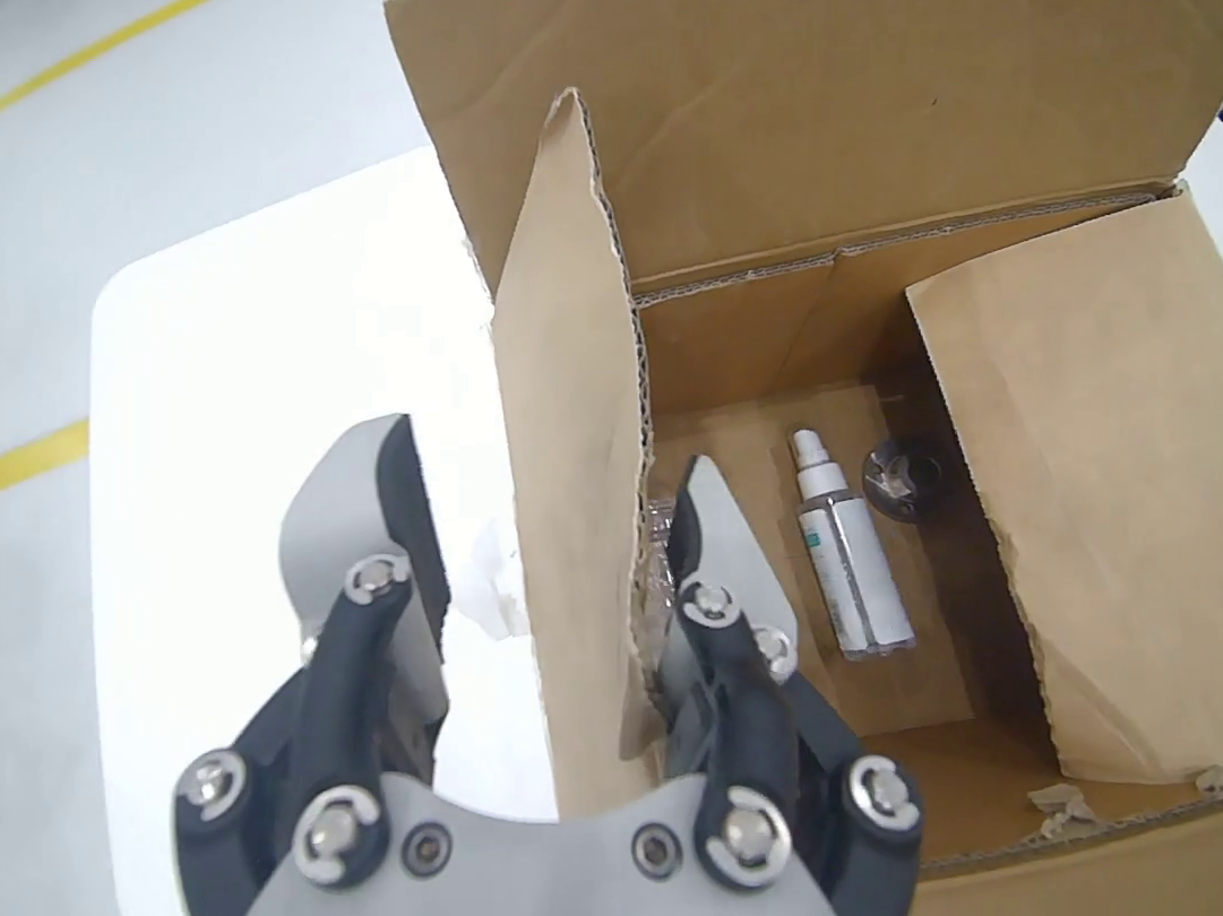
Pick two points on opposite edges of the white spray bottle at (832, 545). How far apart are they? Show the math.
Physical size ≈ 3.8 cm
Edge pixels: (809, 553), (876, 531)
Size in pixels = √((876 − 809)² + (553 − 531)²) = 71 px
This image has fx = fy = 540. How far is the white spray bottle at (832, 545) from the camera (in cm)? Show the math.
Depth = focal length × physical size / size in pixels = 540 × 3.8 / 71 = 28.9 cm
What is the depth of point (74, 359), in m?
1.286
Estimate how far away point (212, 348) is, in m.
0.460
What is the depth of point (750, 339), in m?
0.280
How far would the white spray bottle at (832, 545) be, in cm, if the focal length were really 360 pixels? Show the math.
Depth = focal length × physical size / size in pixels = 360 × 3.8 / 71 = 19.3 cm
